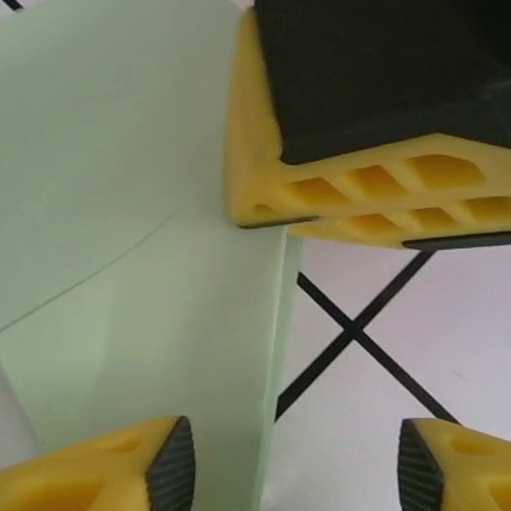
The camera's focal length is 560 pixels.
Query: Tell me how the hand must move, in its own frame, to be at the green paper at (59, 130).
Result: left by 7.1 cm, then up by 2.7 cm, then forward by 9.7 cm
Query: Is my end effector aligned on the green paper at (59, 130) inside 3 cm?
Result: no
